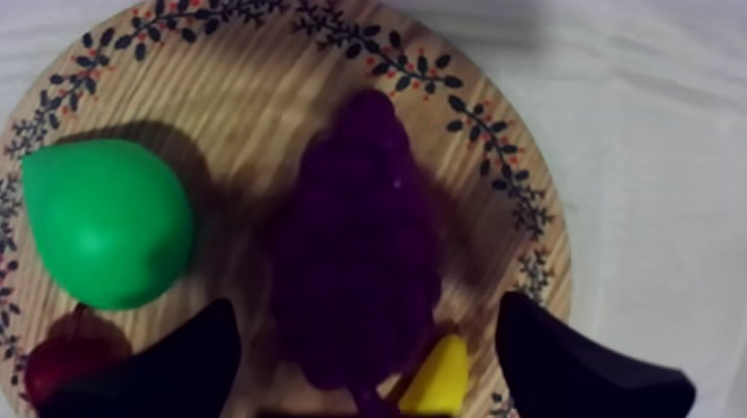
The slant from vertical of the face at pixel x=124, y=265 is 63°.
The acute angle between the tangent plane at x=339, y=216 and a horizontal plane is 19°.
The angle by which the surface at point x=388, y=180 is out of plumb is 64°.
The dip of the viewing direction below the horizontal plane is 78°.
